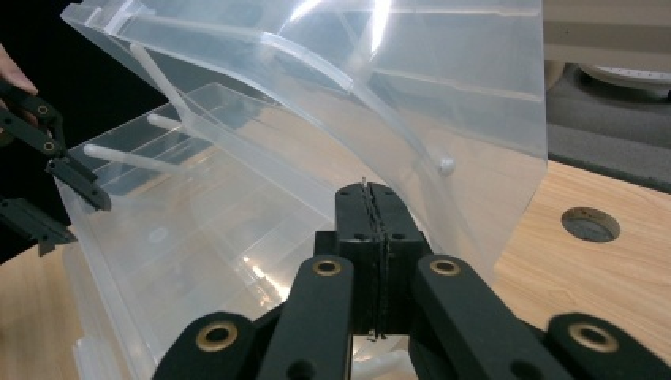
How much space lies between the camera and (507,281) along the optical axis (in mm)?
317

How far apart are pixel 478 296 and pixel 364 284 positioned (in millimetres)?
26

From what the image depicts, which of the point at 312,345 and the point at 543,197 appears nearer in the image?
the point at 312,345

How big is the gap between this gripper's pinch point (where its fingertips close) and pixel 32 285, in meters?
0.519

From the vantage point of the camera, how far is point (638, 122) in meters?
1.338

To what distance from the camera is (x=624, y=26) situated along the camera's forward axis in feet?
3.366

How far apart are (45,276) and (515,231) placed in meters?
0.574

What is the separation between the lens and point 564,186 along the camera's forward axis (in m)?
0.394

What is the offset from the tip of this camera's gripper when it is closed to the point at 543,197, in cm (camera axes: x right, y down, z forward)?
(22.6, 0.2, 27.3)

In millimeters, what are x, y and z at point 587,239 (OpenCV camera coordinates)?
(248, 49, 334)

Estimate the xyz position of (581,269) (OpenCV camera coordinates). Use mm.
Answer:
(225, 73, 311)

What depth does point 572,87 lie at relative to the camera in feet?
5.307

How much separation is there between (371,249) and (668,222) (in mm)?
405

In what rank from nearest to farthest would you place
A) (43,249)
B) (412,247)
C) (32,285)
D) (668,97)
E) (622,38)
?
1. (412,247)
2. (32,285)
3. (43,249)
4. (622,38)
5. (668,97)

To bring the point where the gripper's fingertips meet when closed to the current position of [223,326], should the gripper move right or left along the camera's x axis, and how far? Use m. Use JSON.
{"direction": "left", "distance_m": 0.027}

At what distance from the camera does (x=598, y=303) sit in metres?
0.285

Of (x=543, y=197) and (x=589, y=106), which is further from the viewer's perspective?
(x=589, y=106)

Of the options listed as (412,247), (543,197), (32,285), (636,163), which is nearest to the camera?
(412,247)

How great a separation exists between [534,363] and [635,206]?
0.417 metres

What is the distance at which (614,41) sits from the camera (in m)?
1.061

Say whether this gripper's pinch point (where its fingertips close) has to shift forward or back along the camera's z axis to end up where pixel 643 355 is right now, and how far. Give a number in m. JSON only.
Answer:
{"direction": "back", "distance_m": 0.061}

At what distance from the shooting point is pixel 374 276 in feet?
0.261

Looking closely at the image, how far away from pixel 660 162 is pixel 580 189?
1.142 metres

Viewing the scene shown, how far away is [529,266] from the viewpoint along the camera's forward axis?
1.061 ft

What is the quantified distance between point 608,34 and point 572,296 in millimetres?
1157

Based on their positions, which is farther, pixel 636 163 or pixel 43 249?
pixel 636 163

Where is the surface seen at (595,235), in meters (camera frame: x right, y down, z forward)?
(0.257, 0.045, 0.336)
